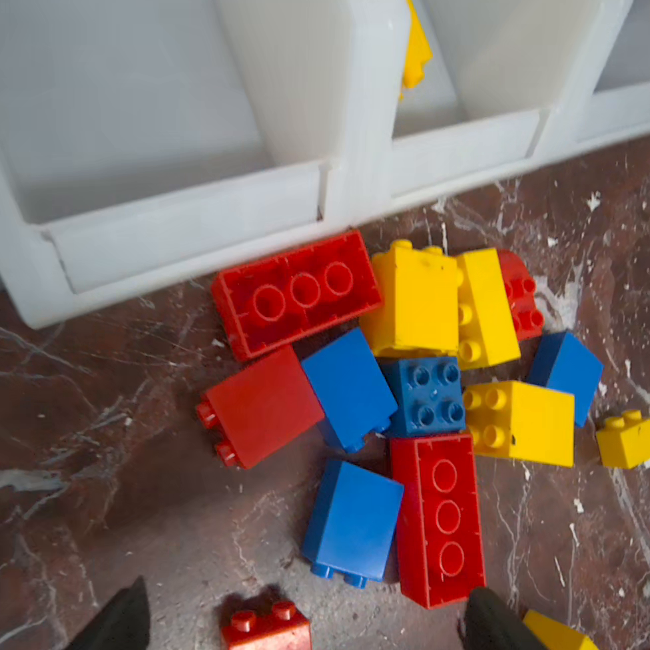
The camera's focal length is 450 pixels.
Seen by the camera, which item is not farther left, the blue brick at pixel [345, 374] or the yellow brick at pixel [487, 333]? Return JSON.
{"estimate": "the yellow brick"}

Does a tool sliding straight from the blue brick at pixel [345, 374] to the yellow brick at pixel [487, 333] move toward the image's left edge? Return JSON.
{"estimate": "no"}

